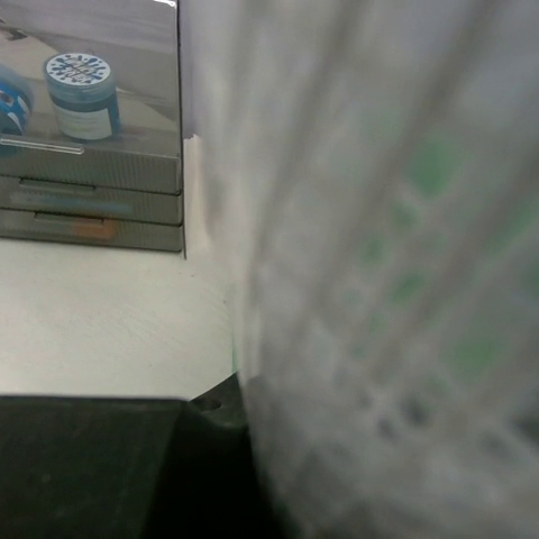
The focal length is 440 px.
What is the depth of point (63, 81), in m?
0.430
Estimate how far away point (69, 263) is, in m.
0.516
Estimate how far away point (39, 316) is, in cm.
47.0
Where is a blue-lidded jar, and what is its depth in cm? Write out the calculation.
Pixel: (80, 79)
Edge pixels: (53, 103), (116, 88)
Span in pixels = sqrt((116 - 53)^2 + (103 - 88)^2) = 65 px
Actual span ≈ 6.3 cm
Depth = focal length * actual span / span in pixels = 440 * 6.3 / 65 = 42.6 cm
